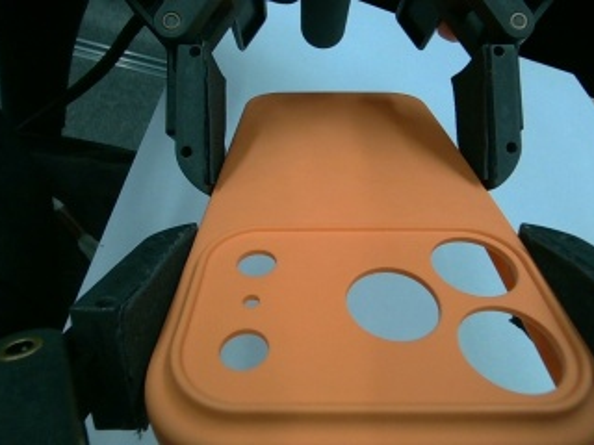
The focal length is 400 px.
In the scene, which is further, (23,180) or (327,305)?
(23,180)

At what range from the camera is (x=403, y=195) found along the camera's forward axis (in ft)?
0.316

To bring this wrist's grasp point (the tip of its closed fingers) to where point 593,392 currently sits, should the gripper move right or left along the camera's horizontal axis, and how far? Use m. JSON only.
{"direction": "right", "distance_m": 0.030}

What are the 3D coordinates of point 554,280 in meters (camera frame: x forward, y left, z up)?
(0.075, -0.050, -0.011)

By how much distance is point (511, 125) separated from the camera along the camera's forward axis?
0.364ft

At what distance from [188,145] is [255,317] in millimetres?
60

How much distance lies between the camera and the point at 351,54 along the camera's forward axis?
40.4 centimetres

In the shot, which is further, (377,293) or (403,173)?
(377,293)

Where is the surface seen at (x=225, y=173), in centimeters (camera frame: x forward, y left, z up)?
(10.7, 1.9, 1.3)

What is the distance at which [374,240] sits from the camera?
3.32 inches

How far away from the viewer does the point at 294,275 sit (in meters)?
0.077

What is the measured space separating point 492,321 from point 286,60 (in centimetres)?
27.4

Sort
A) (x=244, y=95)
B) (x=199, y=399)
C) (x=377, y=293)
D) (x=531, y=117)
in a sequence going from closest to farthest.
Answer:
(x=199, y=399)
(x=377, y=293)
(x=244, y=95)
(x=531, y=117)

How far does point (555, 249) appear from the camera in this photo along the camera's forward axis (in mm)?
76

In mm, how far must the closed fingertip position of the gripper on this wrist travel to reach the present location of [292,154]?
31

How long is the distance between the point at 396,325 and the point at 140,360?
185 millimetres

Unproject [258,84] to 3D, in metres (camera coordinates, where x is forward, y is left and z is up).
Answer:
(0.330, 0.031, 0.113)

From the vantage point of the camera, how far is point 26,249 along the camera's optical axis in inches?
9.46

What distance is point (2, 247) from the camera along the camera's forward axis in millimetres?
225

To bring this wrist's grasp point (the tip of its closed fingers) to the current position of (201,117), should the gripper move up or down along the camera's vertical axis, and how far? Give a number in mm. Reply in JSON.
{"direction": "up", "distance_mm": 35}

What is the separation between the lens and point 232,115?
0.984 ft

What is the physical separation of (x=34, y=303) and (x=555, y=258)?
25.9cm

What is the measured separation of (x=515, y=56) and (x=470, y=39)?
0.052 ft

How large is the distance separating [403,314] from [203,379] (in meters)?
0.190

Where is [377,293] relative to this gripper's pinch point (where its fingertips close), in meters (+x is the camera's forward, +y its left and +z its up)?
(0.126, -0.033, -0.036)

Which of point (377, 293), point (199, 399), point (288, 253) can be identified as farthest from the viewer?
point (377, 293)

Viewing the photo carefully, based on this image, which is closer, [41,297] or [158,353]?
[158,353]
